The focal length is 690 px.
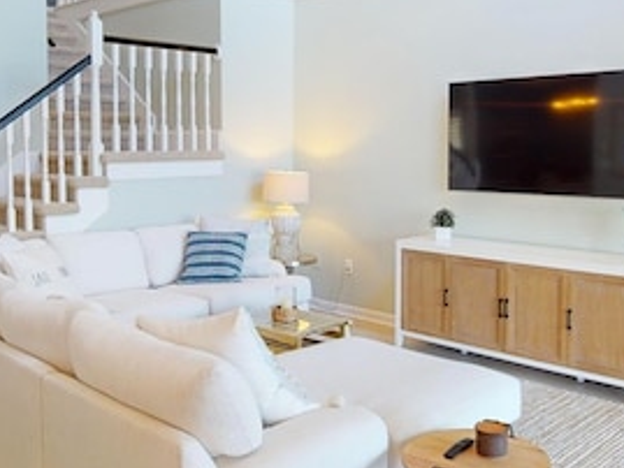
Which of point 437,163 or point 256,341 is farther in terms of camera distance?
point 437,163

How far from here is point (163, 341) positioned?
229cm

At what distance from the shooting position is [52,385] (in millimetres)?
2490

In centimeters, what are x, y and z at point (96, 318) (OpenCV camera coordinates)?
(-76, 29, 249)

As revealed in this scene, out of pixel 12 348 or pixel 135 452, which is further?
pixel 12 348

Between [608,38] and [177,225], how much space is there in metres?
3.39

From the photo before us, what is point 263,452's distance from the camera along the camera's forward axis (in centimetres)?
208

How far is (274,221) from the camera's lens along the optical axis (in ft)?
20.1

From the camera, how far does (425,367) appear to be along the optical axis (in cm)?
313

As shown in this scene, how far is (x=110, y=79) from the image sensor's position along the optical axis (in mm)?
6262

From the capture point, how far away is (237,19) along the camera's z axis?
5.95 metres

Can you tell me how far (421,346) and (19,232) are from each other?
3.00 meters

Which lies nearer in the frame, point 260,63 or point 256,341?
point 256,341

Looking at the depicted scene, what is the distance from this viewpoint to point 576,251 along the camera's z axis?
4601 millimetres

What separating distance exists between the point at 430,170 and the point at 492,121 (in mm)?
722

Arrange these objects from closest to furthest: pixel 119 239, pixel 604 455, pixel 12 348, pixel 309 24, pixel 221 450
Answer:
pixel 221 450 < pixel 12 348 < pixel 604 455 < pixel 119 239 < pixel 309 24

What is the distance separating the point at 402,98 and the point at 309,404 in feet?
11.8

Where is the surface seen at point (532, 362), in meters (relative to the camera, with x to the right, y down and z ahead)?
(1.40, 0.81, 4.43)

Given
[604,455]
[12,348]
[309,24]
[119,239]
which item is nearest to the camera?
[12,348]

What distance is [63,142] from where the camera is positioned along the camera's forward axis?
5.58m

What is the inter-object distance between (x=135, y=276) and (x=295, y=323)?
4.42 ft

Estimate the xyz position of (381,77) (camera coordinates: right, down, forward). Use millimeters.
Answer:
(578, -1306, 5642)

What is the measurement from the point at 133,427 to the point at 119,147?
3.79 metres
